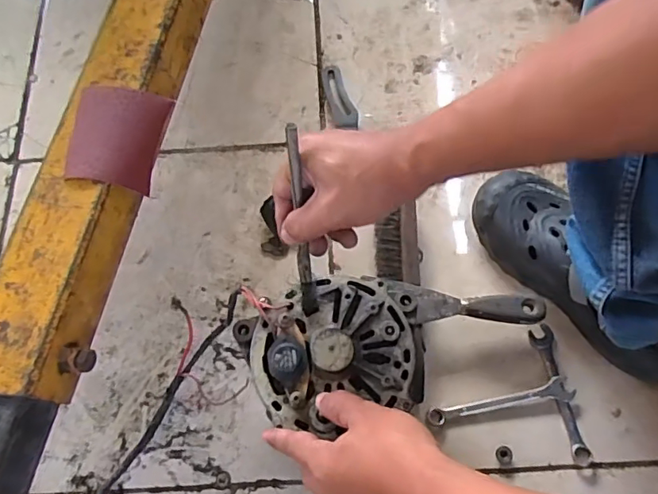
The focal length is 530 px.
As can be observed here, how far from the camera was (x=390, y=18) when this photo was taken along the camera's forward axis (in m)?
0.763

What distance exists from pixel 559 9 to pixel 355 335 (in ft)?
1.972

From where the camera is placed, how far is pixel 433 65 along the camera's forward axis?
2.390 feet

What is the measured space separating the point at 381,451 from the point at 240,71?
1.897ft

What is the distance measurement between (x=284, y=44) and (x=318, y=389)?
1.691ft

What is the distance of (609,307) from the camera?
1.541 ft

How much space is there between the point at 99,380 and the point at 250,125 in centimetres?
36.3

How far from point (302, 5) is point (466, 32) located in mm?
241

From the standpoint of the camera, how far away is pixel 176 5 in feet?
1.851

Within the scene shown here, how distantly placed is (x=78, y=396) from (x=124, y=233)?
196 mm

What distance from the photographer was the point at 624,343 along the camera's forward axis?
0.498m

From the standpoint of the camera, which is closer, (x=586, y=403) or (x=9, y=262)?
(x=9, y=262)

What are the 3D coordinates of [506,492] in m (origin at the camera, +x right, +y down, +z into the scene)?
(0.093, 0.129, 0.277)

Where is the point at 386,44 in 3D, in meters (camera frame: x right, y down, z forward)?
(0.082, -0.286, 0.744)

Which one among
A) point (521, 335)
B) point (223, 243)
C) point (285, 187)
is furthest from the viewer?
point (223, 243)

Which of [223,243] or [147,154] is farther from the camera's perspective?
[223,243]

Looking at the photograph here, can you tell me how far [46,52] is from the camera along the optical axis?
0.744 meters

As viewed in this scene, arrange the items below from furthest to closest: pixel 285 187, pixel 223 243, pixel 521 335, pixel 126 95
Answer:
1. pixel 223 243
2. pixel 521 335
3. pixel 126 95
4. pixel 285 187

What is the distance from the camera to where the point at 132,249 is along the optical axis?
25.28 inches

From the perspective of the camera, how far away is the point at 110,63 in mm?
534

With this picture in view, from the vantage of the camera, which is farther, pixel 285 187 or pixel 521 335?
pixel 521 335

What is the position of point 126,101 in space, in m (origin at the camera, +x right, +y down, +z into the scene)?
(-0.195, -0.141, 0.510)

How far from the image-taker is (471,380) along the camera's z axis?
572mm
